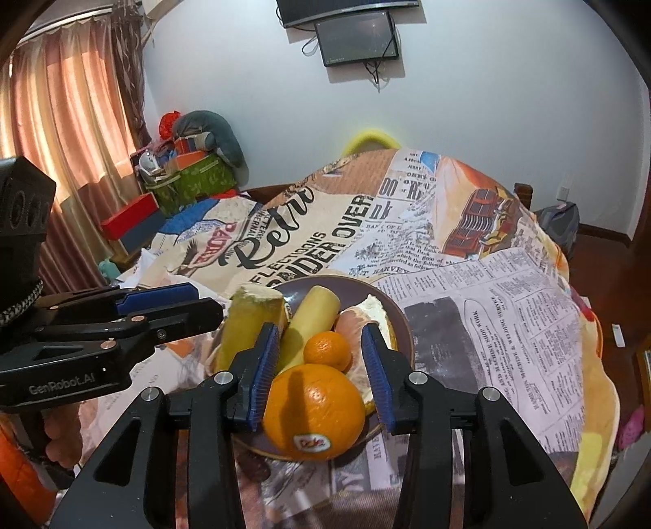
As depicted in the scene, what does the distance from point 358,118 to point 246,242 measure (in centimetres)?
114.8

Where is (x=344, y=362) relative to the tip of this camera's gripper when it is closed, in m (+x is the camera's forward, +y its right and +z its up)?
(0.051, 0.018, -0.033)

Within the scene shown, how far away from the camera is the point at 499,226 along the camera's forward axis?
0.329 m

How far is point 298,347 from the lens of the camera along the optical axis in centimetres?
20.1

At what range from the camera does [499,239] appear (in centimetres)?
30.2

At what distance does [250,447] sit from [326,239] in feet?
1.104

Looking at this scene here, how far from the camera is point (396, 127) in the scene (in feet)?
3.824

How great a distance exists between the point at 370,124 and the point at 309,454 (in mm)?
1446

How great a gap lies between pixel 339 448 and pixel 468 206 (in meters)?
0.437

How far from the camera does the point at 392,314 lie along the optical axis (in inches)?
8.74

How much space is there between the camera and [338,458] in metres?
0.145

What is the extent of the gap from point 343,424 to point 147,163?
2.018m

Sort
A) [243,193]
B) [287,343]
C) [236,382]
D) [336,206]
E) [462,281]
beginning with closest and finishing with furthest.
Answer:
[236,382]
[287,343]
[462,281]
[336,206]
[243,193]

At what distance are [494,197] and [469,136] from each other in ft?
3.184

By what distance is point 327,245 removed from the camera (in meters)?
0.402

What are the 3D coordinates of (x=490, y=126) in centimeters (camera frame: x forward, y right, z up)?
(94.4, 91.5, 76.5)

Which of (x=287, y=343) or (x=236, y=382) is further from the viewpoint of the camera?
(x=287, y=343)

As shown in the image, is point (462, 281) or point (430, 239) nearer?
point (462, 281)

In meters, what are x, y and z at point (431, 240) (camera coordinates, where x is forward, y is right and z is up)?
(0.333, 0.161, 0.042)

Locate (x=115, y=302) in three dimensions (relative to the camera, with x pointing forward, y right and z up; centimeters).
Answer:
(12.6, -13.4, -2.1)

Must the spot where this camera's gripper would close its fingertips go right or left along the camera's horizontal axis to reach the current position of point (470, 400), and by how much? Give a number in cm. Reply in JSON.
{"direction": "right", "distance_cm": 4.9}

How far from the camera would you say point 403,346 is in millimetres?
195

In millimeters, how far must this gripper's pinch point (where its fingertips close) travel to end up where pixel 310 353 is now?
58

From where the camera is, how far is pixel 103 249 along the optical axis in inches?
50.67

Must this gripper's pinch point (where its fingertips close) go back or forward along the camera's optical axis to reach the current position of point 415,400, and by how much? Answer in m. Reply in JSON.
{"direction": "back", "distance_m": 0.059}

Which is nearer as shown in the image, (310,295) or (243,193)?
(310,295)

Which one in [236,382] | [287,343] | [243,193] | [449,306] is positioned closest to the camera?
[236,382]
